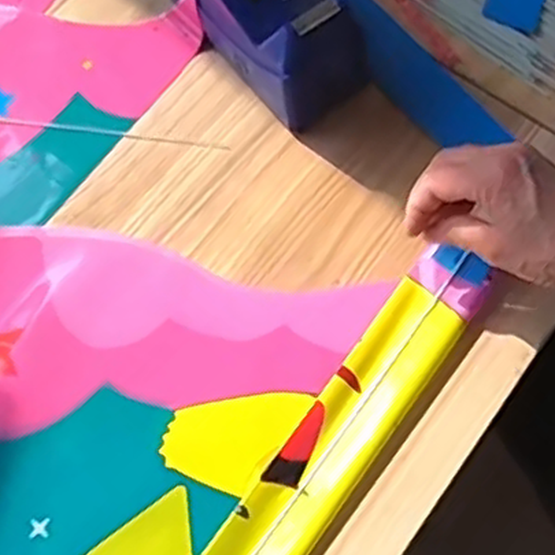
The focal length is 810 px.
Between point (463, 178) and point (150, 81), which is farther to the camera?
point (150, 81)

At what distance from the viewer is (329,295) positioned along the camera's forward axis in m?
0.529

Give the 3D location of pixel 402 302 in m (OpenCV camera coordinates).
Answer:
(0.081, 0.016, 0.519)

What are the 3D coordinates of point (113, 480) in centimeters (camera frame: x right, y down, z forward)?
(-9.6, 12.1, 50.9)

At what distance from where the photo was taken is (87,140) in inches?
23.23

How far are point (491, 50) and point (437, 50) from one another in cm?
3.9

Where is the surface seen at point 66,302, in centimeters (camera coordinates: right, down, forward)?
(-13.3, 1.5, 55.0)

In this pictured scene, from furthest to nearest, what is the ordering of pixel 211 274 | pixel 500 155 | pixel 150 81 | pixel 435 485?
pixel 150 81 > pixel 211 274 > pixel 435 485 > pixel 500 155

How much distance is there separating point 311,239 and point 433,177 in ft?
0.400

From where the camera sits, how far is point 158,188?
572 mm

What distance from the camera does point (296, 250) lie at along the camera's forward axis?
54.5 centimetres

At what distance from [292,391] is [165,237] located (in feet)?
0.448

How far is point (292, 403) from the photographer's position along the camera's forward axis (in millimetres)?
508

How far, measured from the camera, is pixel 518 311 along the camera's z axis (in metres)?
0.514

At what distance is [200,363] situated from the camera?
1.726ft

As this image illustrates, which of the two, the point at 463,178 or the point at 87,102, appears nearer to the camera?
the point at 463,178

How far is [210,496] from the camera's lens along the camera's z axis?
1.628 ft

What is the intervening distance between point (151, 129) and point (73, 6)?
12.4 cm

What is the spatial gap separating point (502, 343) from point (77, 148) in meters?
0.322

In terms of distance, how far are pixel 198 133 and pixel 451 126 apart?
0.180 m

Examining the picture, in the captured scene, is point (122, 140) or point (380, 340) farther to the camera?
point (122, 140)

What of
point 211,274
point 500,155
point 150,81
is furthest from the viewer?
point 150,81

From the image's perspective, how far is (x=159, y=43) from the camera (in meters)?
0.606
